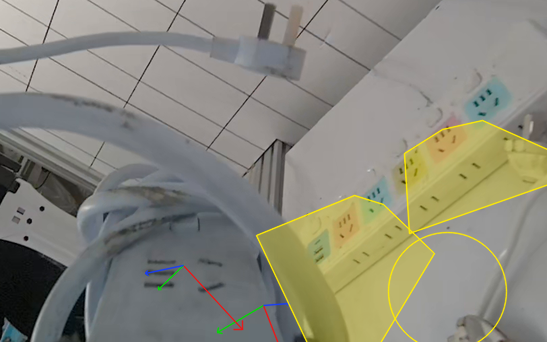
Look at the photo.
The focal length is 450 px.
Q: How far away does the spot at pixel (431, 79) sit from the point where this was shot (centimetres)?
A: 52.6
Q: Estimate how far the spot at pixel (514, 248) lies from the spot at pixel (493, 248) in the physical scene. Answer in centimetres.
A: 1.7
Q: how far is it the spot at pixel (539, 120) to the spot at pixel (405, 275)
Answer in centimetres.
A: 16.1
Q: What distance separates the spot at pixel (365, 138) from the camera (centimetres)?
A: 58.7
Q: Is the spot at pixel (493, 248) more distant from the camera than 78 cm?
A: no
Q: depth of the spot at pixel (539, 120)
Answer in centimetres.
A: 37.0
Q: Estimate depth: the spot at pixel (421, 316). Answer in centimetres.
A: 41.2
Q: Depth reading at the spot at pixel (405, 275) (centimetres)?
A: 44.3
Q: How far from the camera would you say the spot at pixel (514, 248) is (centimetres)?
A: 36.7
